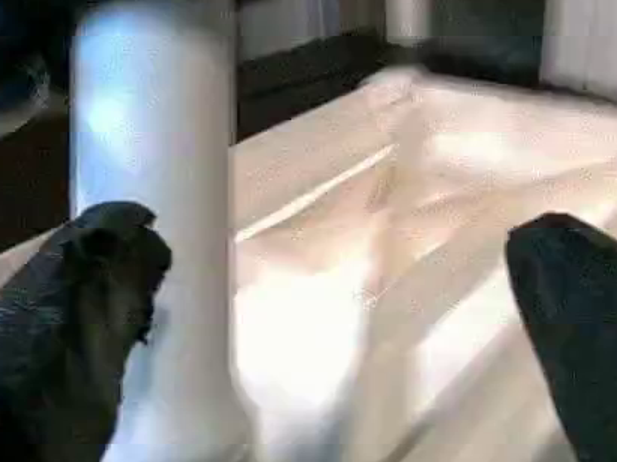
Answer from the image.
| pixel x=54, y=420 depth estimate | 6.7 cm. |
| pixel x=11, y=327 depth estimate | 6.7 cm. |
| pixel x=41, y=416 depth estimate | 6.4 cm. |
